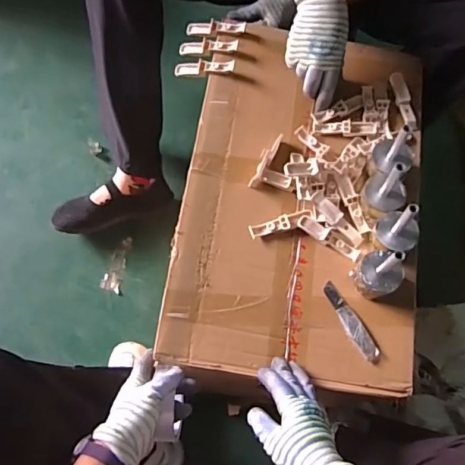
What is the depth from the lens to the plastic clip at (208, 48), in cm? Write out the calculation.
Edge pixels: (179, 49), (238, 46)
True size parallel to the image plane ≈ 9.9 cm
Size in the image = √((238 - 179)² + (49 - 46)²) = 59 px
Focal length ≈ 470 px
Distance from the camera = focal length · true size / size in the image = 470 · 9.9 / 59 = 78.9 cm
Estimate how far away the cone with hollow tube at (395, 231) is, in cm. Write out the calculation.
Edge pixels: (407, 205), (406, 253)
True size parallel to the image plane ≈ 6.6 cm
Size in the image = √((407 - 406)² + (253 - 205)²) = 48 px
Distance from the camera = focal length · true size / size in the image = 470 · 6.6 / 48 = 64.6 cm
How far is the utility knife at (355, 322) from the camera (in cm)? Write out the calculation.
Edge pixels: (325, 283), (377, 361)
True size parallel to the image plane ≈ 13.2 cm
Size in the image = √((377 - 325)² + (361 - 283)²) = 94 px
Distance from the camera = focal length · true size / size in the image = 470 · 13.2 / 94 = 66.0 cm
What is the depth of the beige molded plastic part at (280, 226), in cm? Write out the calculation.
Edge pixels: (249, 233), (312, 214)
True size parallel to the image plane ≈ 9.7 cm
Size in the image = √((312 - 249)² + (233 - 214)²) = 66 px
Distance from the camera = focal length · true size / size in the image = 470 · 9.7 / 66 = 69.1 cm
